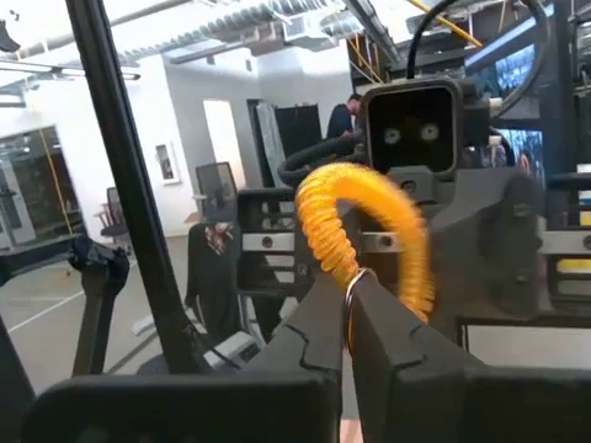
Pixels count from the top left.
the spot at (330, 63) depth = 507.9 cm
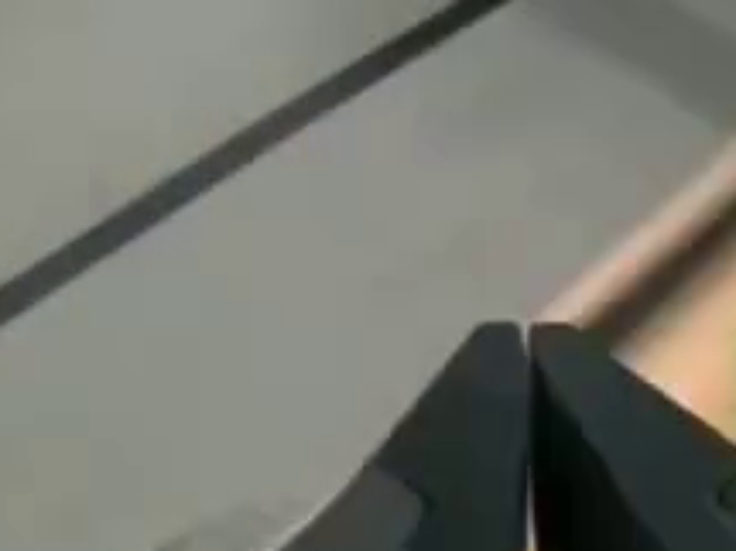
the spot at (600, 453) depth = 7.6 cm
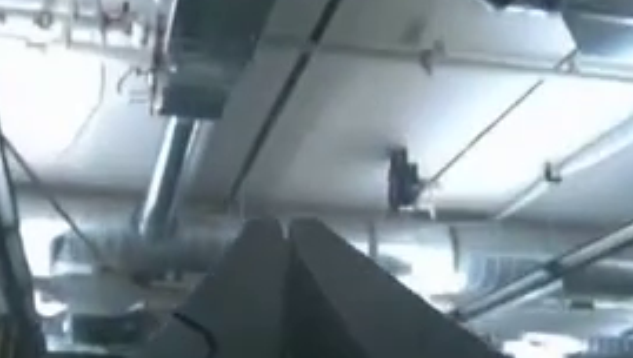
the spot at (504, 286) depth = 452.3 cm
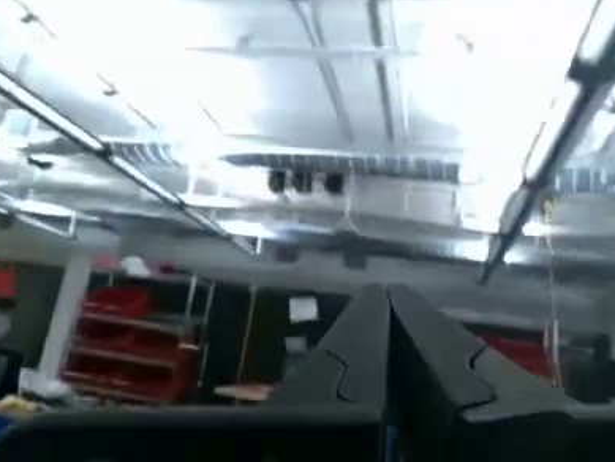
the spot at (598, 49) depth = 177.7 cm
